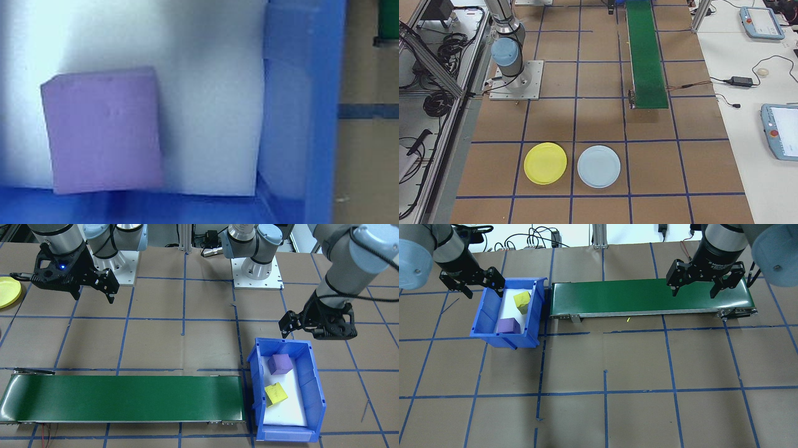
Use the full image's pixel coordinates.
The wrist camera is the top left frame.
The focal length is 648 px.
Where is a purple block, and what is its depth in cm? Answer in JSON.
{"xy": [101, 130], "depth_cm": 34.0}
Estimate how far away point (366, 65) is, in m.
0.417
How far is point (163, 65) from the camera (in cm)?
38.9
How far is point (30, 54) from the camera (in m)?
0.391
